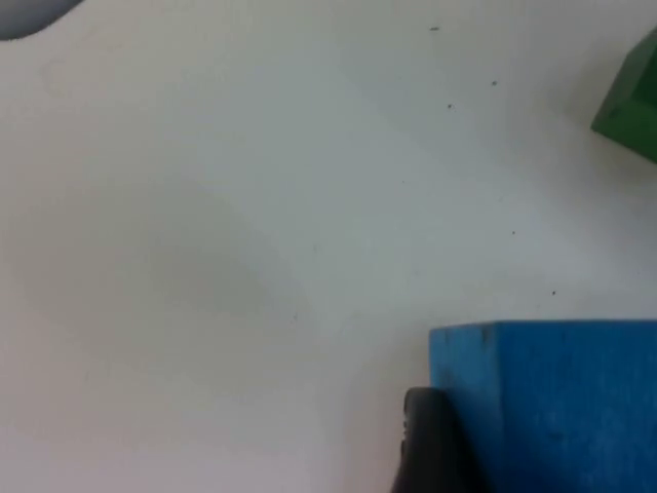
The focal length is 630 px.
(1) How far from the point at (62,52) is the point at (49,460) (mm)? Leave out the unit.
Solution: 214
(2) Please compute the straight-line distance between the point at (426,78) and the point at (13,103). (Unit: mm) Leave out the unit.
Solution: 222
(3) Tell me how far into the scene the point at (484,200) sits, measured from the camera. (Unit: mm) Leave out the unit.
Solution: 334
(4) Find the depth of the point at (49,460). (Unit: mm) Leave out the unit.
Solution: 316
